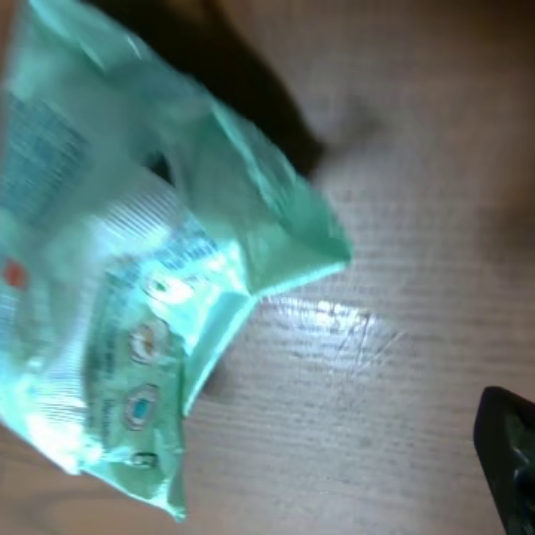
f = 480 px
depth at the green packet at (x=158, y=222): 8.1 cm.
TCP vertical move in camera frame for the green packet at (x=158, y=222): Up.
